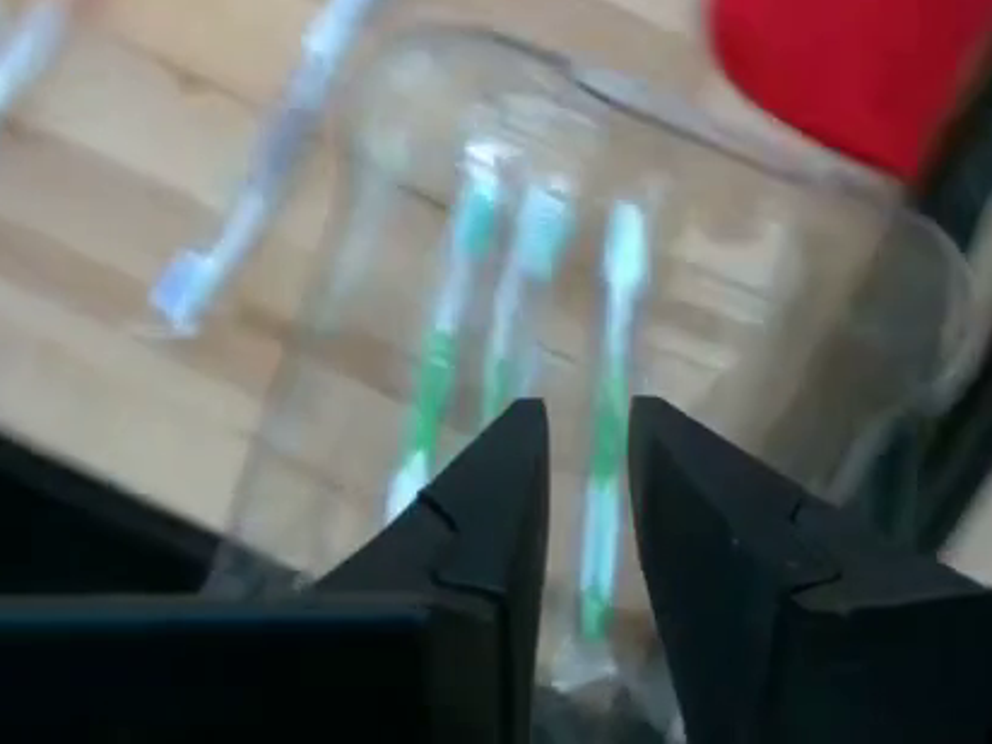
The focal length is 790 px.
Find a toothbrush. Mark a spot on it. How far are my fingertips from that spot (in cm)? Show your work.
Where the fingertips would meet: pixel (604, 437), depth ≈ 10.9 cm
Toothbrush: pixel (624, 254), depth ≈ 30.1 cm
Forward = object depth − fingertip depth = 30.1 − 10.9 = 19.2 cm
Right of the fingertips ≈ 2.6 cm
Down from the fingertips ≈ -3.8 cm
Distance = √(forward² + right² + down²) = √(19.2² + 2.6² + (-3.8)²) = 19.7 cm
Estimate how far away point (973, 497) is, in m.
0.287
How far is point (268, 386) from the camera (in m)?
0.332
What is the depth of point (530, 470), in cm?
8.2
